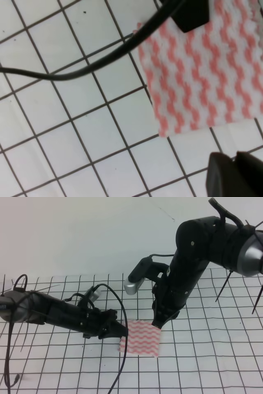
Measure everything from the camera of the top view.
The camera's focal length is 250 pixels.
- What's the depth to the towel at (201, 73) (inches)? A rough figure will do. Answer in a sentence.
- The depth of the towel at (201, 73) is 9 inches.
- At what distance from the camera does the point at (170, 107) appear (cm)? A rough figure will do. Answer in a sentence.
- In camera coordinates, the point at (170, 107) has a depth of 24 centimetres.
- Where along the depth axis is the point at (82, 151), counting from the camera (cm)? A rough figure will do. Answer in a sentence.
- The point at (82, 151) appears at a camera distance of 25 centimetres.
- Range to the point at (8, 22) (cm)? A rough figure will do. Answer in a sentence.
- From the lens, the point at (8, 22) is about 24 centimetres away.
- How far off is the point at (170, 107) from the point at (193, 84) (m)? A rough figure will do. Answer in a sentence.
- The point at (170, 107) lies at a distance from the point at (193, 84) of about 0.03 metres.
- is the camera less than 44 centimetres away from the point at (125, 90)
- yes
